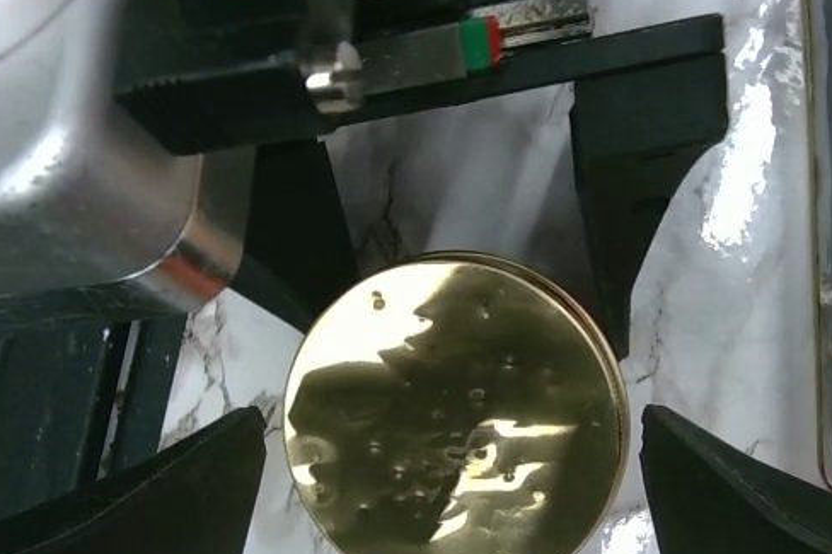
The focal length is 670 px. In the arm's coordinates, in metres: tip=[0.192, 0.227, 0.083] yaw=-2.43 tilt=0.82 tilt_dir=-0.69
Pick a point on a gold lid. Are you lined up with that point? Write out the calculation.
Gold lid: at (456, 427)
Going straight down, the gripper lands at: (455, 419)
Error right in the picture ≈ 0.000 m
Error up in the picture ≈ -0.001 m
Picture right, in the arm's axes = (cos(yaw), sin(yaw)) = (cos(-2.43), sin(-2.43)) = (-0.757, -0.653)
Picture up, in the arm's axes = (-sin(yaw), cos(yaw)) = (0.653, -0.757)
Move = error right · picture right + error up · picture up = 0.000 · (-0.757, -0.653) + (-0.001) · (0.653, -0.757) = (-0.001, 0.001) m
Goal = tip + move = (0.192, 0.227) + (-0.001, 0.001) = (0.191, 0.228) m
Length of the move = √((-0.001)² + 0.001²) = 0.001 m
Lined up (within 0.02 m)? 0.001 < 0.02, so yes
